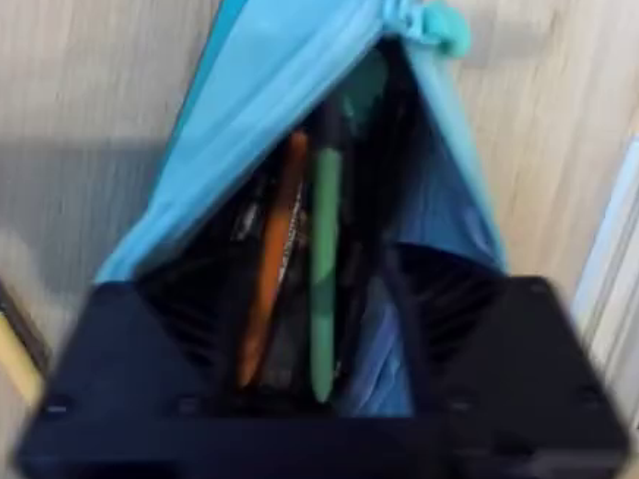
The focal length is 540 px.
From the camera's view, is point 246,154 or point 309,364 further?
point 309,364

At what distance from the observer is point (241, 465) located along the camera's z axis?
9.8 centimetres

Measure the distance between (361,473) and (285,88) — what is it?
131 mm

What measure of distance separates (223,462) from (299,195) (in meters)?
0.149

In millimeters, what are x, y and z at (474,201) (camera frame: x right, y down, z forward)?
(56, -14, 195)

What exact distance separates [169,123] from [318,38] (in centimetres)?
8.0

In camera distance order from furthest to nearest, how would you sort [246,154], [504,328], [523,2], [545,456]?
1. [523,2]
2. [246,154]
3. [504,328]
4. [545,456]

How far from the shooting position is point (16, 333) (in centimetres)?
21.6

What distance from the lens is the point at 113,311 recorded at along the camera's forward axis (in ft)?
0.460

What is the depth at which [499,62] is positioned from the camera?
293 millimetres

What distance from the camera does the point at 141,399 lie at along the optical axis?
0.113 metres

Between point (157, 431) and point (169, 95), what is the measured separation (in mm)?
164

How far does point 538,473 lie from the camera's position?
0.338 ft

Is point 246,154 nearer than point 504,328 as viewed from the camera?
No

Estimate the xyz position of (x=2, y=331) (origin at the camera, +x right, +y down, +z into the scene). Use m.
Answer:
(-0.124, 0.036, 0.210)

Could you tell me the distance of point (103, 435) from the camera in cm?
10.4

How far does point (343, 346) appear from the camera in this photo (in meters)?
0.240
